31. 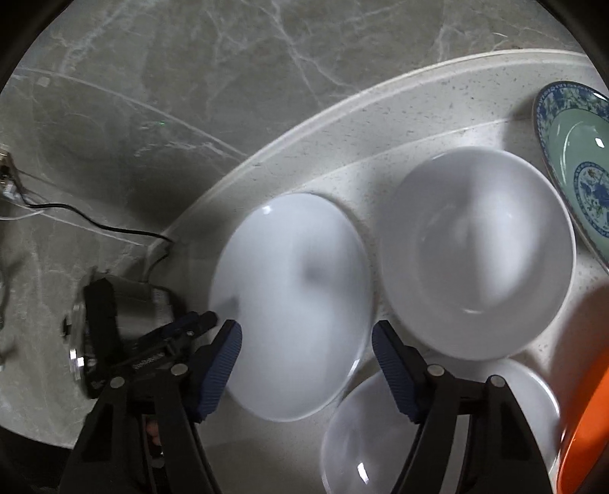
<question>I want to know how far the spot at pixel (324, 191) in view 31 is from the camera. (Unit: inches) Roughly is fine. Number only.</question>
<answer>10</answer>
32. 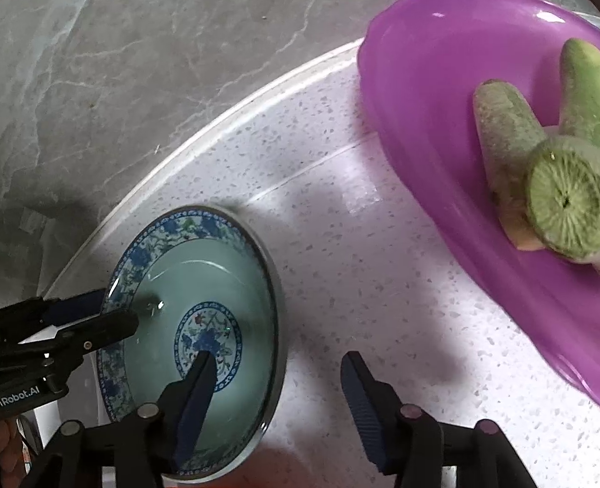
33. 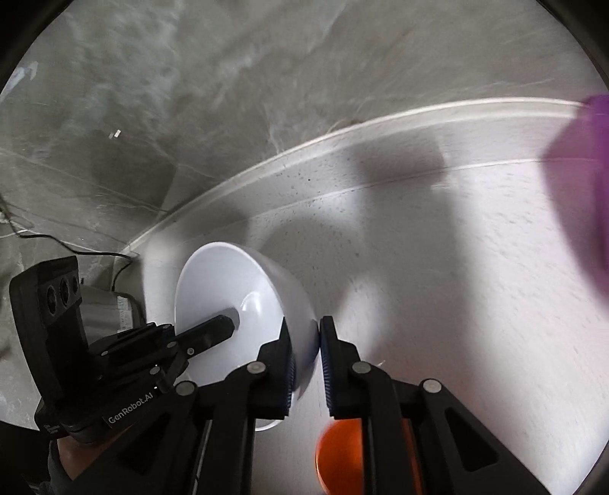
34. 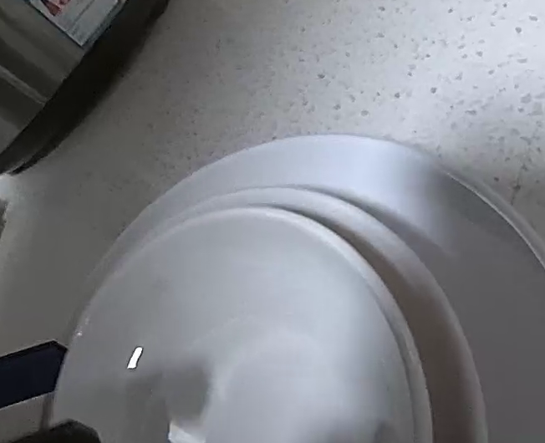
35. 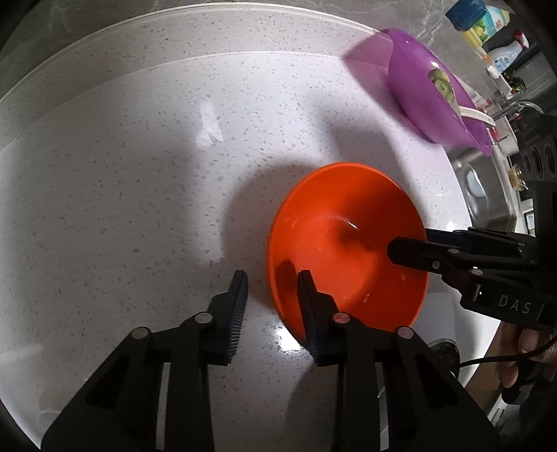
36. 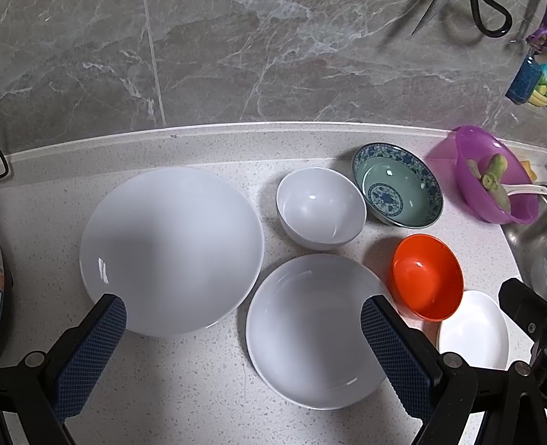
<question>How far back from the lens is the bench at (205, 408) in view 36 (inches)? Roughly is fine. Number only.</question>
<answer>9</answer>
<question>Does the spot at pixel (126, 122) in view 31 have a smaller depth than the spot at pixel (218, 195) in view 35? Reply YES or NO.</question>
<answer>NO</answer>
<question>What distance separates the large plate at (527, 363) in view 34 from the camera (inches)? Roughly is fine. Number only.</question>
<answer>5</answer>
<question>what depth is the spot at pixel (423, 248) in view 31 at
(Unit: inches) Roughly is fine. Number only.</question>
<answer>6</answer>
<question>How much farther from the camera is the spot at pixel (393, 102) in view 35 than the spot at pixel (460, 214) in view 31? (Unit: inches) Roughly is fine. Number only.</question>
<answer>3</answer>
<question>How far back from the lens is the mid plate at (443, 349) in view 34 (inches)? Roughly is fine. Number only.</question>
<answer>5</answer>
